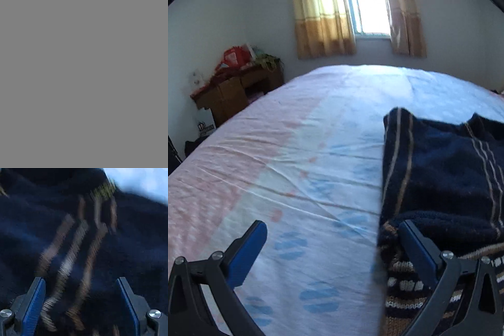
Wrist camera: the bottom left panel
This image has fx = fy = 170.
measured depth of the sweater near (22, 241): 144 mm
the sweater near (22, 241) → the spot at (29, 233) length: 11 mm
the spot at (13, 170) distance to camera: 182 mm
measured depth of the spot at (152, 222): 169 mm
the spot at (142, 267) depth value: 144 mm
